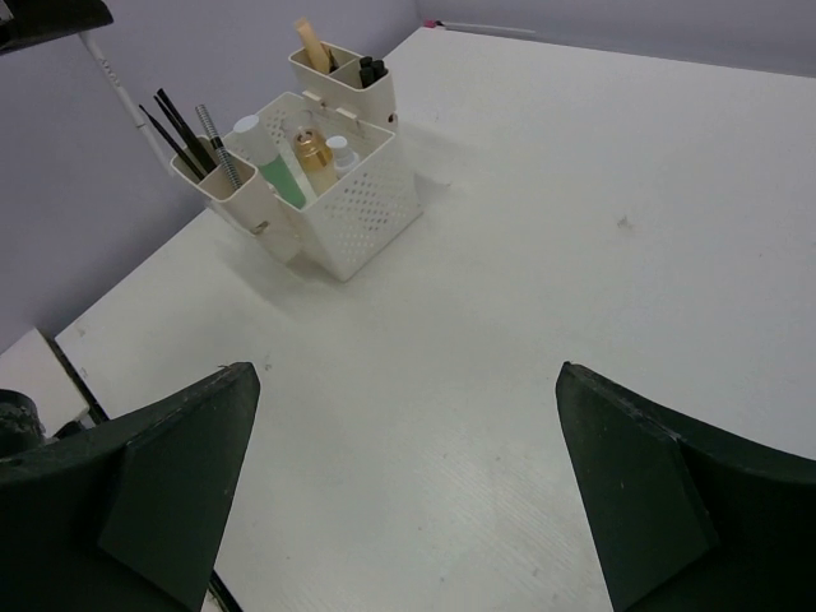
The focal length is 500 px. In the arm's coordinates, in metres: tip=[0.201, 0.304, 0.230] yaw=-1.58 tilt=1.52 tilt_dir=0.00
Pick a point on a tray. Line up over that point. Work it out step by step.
Tray: pixel (364, 211)
Where the gripper would land: (506, 549)
Offset right in the image ≈ -0.092 m
Offset up in the image ≈ 0.291 m
Image right, in the arm's axes = (cos(yaw), sin(yaw)) = (cos(-1.58), sin(-1.58)) = (-0.009, -1.000)
Image up, in the arm's axes = (-sin(yaw), cos(yaw)) = (1.000, -0.009)
Move = offset right * image right + offset up * image up = -0.092 * (-0.009, -1.000) + 0.291 * (1.000, -0.009) = (0.292, 0.089) m
New position = tip + move = (0.201, 0.304) + (0.292, 0.089) = (0.493, 0.393) m
Length of the move = sqrt(0.292^2 + 0.089^2) = 0.305 m
Lined up before the move (within 0.02 m)? 0.305 >= 0.02, so no
